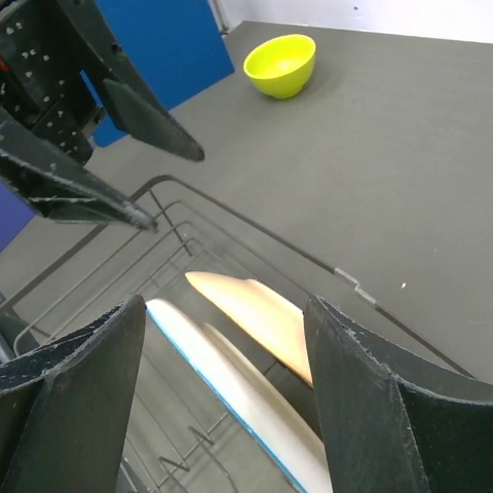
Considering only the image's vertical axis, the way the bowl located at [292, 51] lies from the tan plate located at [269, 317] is up.
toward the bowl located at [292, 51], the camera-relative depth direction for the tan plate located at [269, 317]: farther
